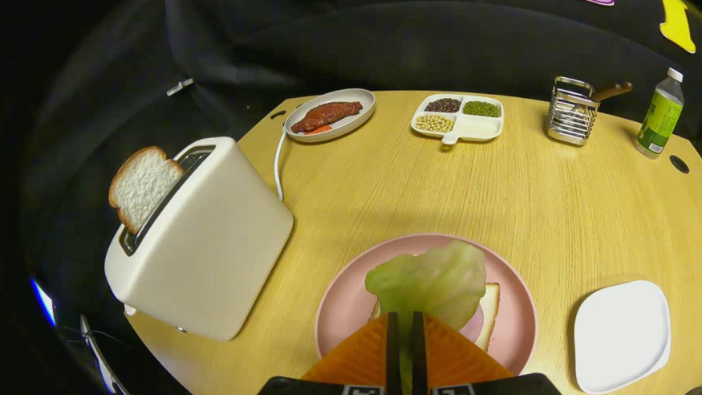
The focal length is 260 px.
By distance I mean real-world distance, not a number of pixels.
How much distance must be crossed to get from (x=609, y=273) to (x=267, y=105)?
102.1cm

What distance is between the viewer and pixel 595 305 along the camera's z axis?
0.493ft

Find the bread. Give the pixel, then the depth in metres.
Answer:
(489,310), 0.187 metres

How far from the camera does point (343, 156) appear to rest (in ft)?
1.525

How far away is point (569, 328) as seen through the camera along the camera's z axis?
15.6cm

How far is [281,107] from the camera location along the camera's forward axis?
2.504ft

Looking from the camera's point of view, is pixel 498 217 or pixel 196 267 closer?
pixel 196 267

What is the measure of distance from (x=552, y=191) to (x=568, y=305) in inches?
7.14

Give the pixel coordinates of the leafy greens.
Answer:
[433,283]

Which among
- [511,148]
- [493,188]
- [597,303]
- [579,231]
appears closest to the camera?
[597,303]

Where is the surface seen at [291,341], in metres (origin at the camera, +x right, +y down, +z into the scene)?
(-0.076, 0.177, 0.246)

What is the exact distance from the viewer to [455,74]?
1.768 ft

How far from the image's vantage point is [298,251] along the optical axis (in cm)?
33.7

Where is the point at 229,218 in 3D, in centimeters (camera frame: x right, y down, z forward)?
(-13.0, 2.3, 25.6)

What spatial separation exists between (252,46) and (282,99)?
251mm

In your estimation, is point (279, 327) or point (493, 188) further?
point (493, 188)

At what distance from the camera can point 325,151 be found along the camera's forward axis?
19.59 inches

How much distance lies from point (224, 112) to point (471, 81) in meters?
0.838

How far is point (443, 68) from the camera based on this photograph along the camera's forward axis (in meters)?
0.540
